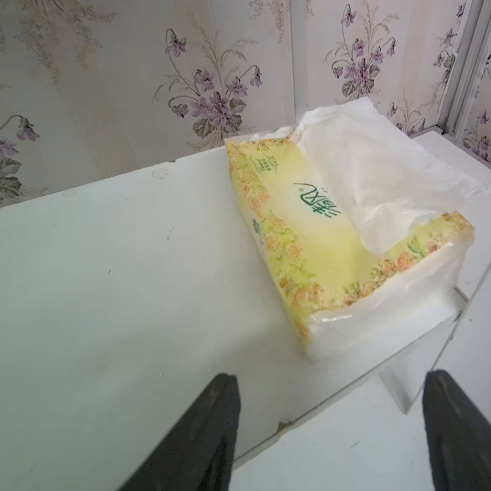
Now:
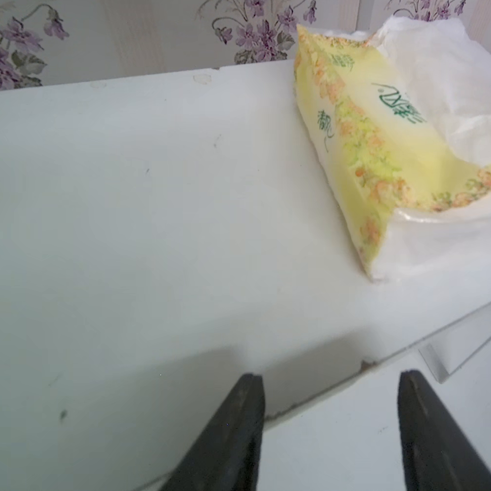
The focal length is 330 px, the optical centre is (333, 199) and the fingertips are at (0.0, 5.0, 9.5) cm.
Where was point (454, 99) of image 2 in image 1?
[360, 189]
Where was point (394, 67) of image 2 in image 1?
[312, 162]
